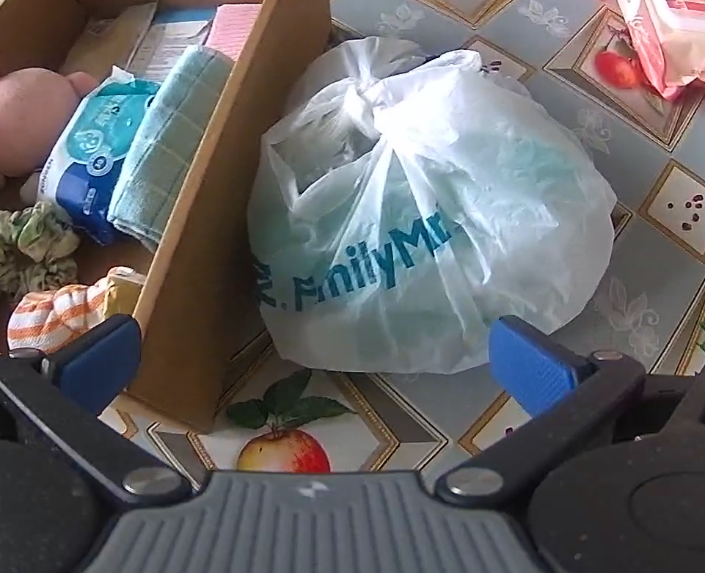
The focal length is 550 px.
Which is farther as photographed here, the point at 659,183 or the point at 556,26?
the point at 556,26

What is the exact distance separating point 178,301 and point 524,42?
14.49 inches

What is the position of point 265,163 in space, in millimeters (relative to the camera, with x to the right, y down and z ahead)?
(-47, -67, 289)

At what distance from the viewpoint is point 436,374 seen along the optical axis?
1.051 ft

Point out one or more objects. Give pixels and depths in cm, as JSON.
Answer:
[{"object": "knotted white plastic bag", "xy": [428, 215], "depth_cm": 26.6}, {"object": "fruit-patterned mat", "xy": [695, 200], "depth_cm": 35.1}]

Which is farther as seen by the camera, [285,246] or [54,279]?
[54,279]

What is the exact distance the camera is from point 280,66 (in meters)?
0.329

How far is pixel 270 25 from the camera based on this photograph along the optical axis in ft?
1.005

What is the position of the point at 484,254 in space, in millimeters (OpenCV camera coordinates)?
(65, -14, 263)

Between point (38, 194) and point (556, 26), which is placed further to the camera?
point (556, 26)

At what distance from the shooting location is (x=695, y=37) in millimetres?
358

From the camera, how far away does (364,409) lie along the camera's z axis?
12.45 inches

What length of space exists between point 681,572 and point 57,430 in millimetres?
77

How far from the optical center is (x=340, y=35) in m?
0.449

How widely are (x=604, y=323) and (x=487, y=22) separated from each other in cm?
29.1

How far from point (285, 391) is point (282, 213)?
0.363 feet

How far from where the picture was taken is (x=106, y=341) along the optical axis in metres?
0.108

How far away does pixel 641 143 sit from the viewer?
378 mm
